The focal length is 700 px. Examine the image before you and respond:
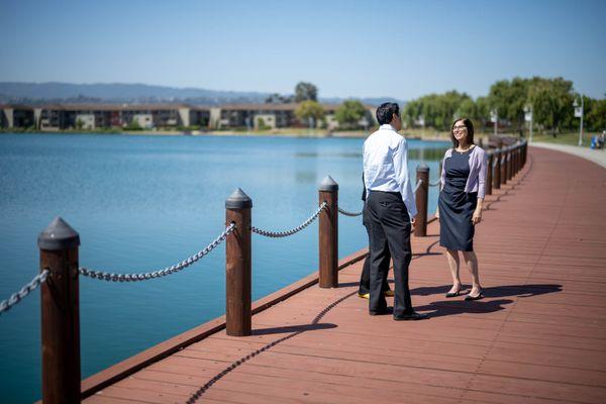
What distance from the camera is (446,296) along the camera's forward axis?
7906mm

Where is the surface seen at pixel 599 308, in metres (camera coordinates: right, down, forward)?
(3.19, 1.15, 7.49)

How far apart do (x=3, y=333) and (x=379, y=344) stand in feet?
22.5

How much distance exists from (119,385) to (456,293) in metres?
4.20

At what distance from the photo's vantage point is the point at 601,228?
541 inches

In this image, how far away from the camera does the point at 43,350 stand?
4246 millimetres

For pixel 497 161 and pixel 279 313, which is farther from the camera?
pixel 497 161

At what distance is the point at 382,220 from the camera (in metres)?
6.70

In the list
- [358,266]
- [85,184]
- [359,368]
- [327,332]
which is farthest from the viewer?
[85,184]

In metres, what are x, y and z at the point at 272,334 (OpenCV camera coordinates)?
(-0.28, 1.22, 6.42)

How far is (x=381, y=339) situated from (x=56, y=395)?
297cm

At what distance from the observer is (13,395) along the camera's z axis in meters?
7.99

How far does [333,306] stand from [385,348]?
157 centimetres

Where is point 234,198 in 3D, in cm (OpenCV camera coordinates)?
(-61, -3, 621)

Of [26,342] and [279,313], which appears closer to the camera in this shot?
[279,313]

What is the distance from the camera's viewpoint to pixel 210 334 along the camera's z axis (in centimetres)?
641

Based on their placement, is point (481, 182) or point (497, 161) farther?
point (497, 161)

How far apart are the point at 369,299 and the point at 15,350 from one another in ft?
17.6

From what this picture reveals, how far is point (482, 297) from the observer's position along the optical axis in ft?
26.0

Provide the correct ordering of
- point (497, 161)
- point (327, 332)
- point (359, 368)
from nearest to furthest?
point (359, 368) → point (327, 332) → point (497, 161)

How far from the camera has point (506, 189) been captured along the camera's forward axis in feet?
73.7

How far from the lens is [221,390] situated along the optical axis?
4.98 m

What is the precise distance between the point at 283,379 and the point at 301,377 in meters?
0.14
